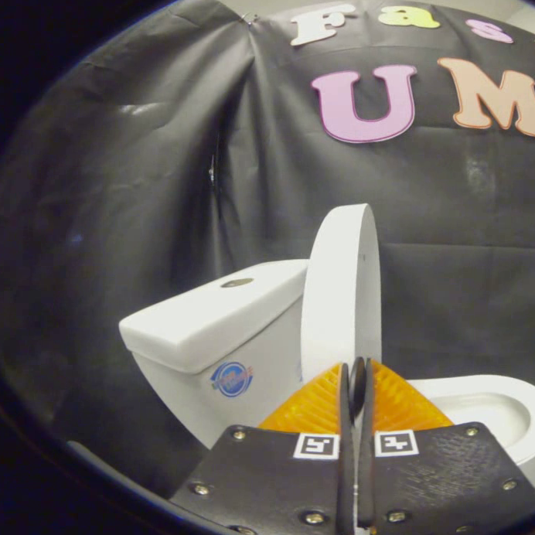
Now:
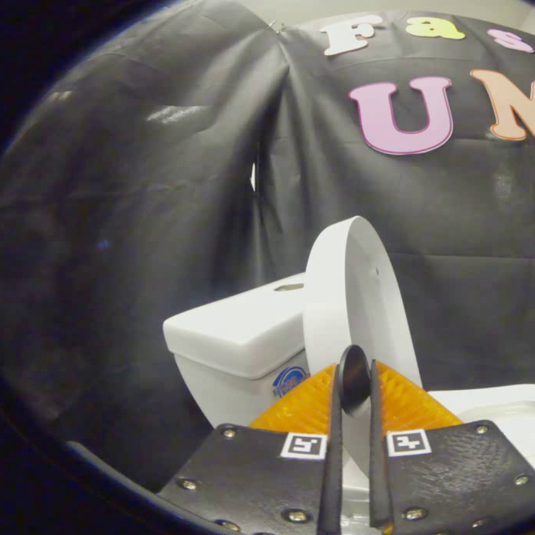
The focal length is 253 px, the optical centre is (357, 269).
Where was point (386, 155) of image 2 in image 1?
[345, 143]
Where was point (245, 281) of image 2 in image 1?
[203, 275]
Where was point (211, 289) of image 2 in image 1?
[169, 285]
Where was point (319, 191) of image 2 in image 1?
[278, 181]
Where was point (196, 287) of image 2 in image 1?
[155, 284]
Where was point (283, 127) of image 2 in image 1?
[243, 118]
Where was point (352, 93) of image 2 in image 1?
[314, 82]
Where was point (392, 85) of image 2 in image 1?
[355, 73]
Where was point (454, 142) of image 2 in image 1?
[416, 130]
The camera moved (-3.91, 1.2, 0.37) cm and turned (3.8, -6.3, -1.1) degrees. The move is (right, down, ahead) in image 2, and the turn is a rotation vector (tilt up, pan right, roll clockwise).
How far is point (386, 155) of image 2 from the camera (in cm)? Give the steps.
In image 1: (345, 143)
Lens distortion: too large to triangulate
Depth ~ 66.5 cm
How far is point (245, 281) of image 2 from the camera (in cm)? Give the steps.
In image 1: (203, 275)
Lens distortion: too large to triangulate
Depth ~ 55.8 cm
